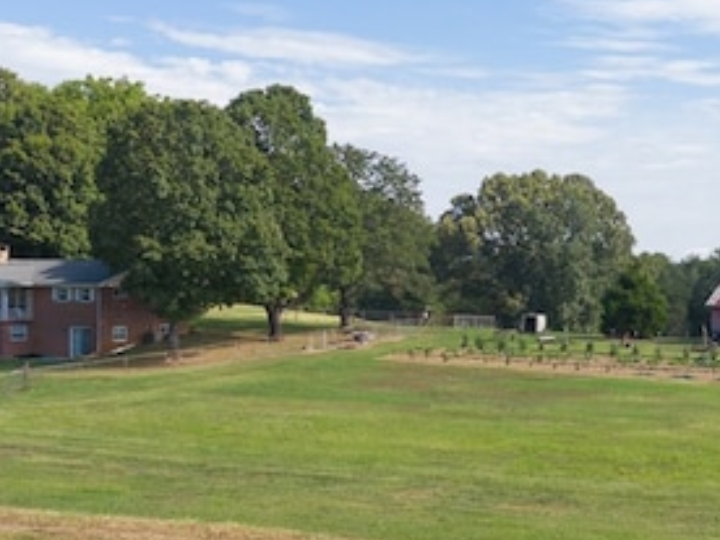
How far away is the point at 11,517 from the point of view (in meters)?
20.1

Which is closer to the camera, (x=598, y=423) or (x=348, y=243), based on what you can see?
(x=598, y=423)

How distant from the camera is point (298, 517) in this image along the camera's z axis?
20.1 metres

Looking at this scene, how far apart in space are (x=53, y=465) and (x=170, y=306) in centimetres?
2907

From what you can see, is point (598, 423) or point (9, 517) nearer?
point (9, 517)

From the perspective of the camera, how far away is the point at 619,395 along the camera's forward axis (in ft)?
135

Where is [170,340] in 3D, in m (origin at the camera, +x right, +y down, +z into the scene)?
(-9.71, 3.67, 61.24)

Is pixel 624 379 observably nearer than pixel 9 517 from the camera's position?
No

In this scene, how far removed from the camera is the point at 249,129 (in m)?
61.7

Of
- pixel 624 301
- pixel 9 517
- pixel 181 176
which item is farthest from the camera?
pixel 624 301

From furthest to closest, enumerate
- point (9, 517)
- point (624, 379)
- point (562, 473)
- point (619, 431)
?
point (624, 379) > point (619, 431) > point (562, 473) > point (9, 517)

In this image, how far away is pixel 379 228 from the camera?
71787 millimetres

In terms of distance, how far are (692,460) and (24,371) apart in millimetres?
31122

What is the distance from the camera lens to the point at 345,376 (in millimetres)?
46796

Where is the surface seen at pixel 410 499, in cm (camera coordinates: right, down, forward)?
(98, 435, 2176)

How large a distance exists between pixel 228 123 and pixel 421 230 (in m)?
20.7

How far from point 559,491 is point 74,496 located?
30.4 ft

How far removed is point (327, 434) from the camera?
103 feet

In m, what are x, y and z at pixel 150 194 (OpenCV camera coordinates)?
(-9.66, -3.52, 55.01)

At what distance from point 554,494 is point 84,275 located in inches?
1674

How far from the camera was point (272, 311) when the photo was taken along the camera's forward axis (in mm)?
62160

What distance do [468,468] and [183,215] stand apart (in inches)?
1242

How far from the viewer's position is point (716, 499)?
21.3m
